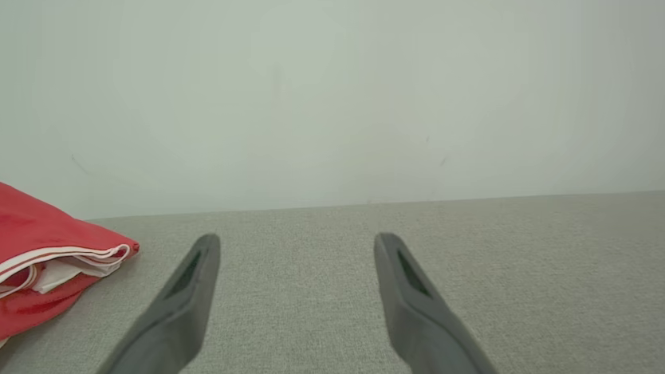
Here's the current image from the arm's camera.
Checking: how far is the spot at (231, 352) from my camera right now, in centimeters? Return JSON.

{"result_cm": 24.2}

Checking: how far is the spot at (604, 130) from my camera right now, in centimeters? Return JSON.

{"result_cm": 64.3}

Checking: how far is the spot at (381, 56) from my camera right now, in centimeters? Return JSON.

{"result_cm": 55.3}

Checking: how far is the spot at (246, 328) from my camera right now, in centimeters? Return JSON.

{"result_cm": 26.1}

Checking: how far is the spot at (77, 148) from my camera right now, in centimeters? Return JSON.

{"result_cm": 53.3}

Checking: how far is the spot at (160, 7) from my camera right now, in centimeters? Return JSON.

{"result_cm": 48.9}

